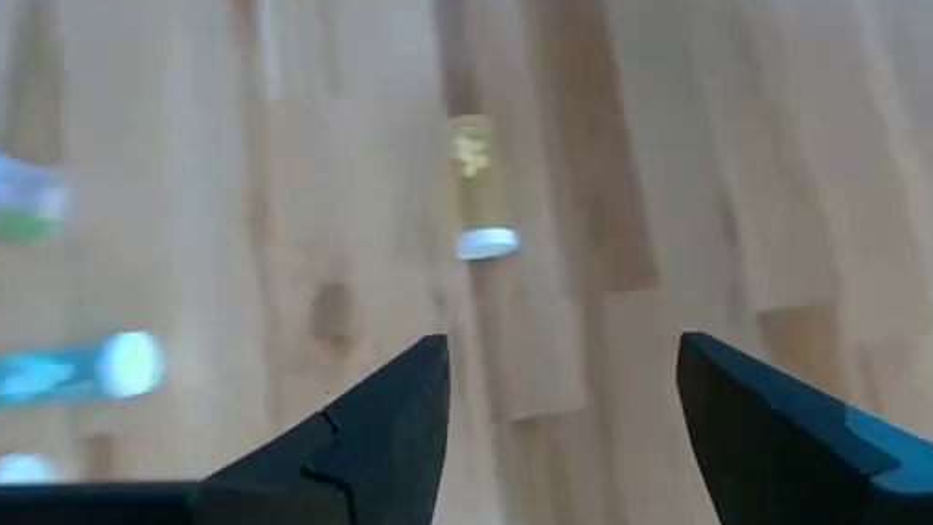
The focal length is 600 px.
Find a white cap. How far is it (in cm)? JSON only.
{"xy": [131, 365], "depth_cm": 25.5}
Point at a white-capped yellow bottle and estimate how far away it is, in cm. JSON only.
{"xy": [488, 242], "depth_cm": 26.2}
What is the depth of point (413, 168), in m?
0.29
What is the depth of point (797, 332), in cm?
28.2
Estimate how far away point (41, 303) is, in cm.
26.6
